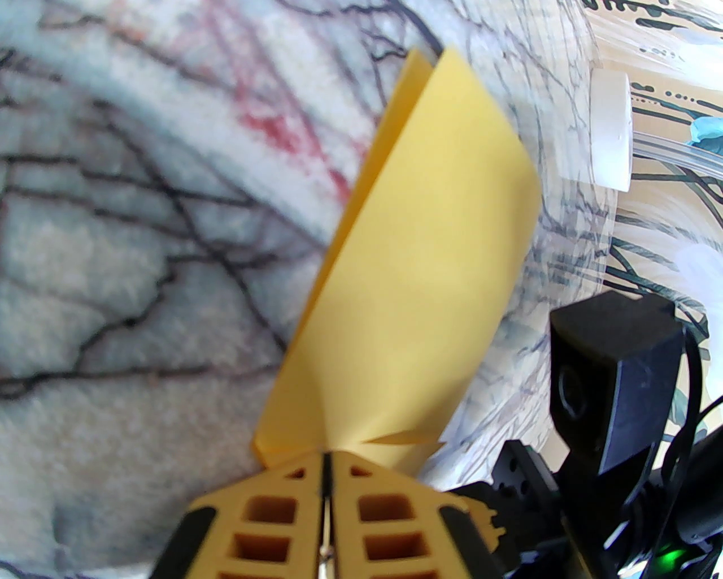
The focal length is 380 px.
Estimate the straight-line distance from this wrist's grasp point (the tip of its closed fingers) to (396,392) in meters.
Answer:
0.032

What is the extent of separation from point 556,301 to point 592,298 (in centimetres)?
15.6

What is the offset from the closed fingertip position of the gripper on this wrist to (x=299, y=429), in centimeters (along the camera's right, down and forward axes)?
(-0.1, -1.0, -0.8)

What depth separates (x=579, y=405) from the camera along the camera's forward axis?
0.284 feet

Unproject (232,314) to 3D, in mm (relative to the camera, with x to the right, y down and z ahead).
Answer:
(-16, 6, 64)

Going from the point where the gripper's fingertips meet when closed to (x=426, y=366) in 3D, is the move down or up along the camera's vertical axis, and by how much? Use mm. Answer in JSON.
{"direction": "up", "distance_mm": 18}

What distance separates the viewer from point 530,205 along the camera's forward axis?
5.39 inches

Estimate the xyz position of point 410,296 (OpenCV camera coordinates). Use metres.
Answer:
(0.022, 0.005, 0.097)

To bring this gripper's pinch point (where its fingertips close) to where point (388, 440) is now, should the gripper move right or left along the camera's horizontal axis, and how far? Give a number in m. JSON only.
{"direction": "right", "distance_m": 0.025}

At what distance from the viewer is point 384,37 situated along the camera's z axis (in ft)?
0.227

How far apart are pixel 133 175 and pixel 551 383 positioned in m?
0.127

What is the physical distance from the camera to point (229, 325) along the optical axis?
64mm

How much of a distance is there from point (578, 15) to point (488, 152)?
246mm

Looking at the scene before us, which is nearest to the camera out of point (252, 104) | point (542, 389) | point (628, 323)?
point (252, 104)

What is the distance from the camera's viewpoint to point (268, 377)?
7.3cm

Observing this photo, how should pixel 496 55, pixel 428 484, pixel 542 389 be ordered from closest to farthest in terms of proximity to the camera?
pixel 496 55
pixel 428 484
pixel 542 389

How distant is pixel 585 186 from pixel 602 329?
22.1cm

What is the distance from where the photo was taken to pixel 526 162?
127 mm

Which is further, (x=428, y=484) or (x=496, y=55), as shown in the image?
(x=428, y=484)

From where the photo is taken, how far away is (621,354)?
68 millimetres

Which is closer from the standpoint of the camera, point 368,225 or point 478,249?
point 368,225

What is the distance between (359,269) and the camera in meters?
0.082

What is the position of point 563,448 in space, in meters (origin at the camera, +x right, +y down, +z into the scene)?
(0.488, 0.351, 0.595)

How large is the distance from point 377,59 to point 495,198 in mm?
66

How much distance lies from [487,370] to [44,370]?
170 millimetres

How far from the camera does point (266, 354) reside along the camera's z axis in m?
0.071

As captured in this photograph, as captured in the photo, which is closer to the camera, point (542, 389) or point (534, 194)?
point (534, 194)
